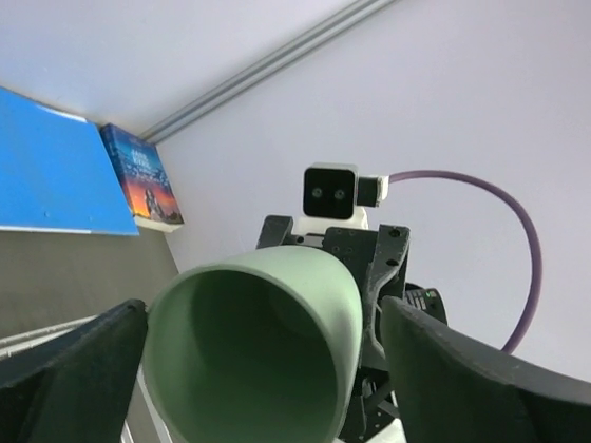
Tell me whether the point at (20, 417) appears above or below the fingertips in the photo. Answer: below
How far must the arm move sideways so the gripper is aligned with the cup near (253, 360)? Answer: left: 0.3 centimetres
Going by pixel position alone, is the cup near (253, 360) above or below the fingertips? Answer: below
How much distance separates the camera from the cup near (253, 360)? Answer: 20.5 centimetres
